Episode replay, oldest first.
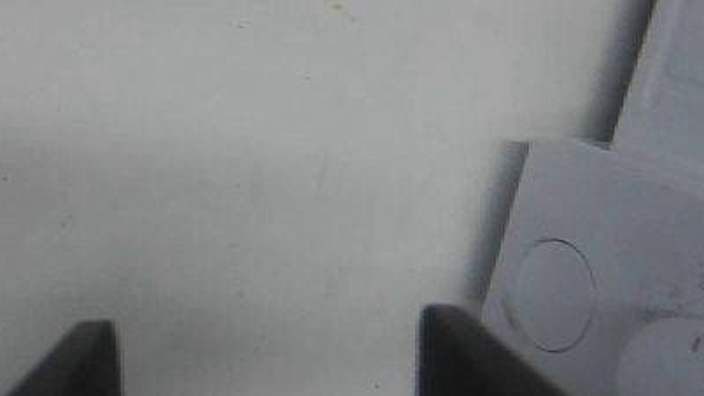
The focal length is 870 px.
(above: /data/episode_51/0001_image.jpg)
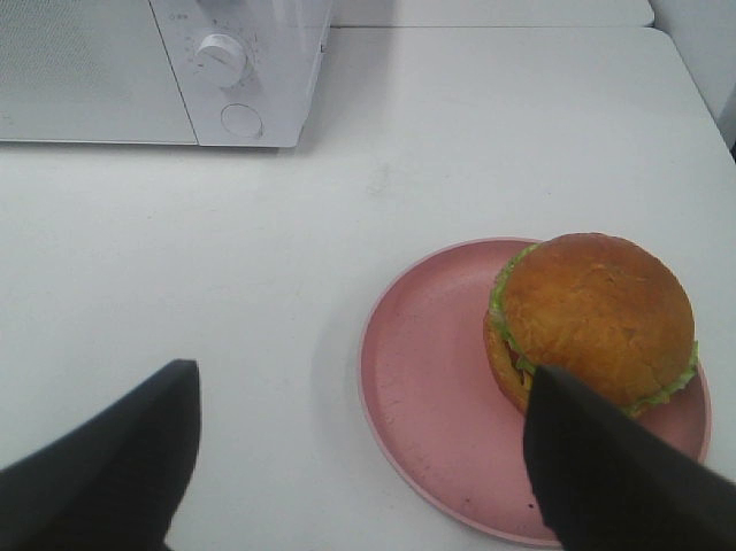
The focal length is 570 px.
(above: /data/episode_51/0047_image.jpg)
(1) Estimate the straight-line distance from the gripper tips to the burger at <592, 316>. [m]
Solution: ~0.208 m
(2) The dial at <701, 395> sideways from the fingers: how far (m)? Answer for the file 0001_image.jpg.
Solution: right: 0.108 m
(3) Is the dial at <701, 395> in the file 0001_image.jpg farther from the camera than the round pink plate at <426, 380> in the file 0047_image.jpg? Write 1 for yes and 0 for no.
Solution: 0
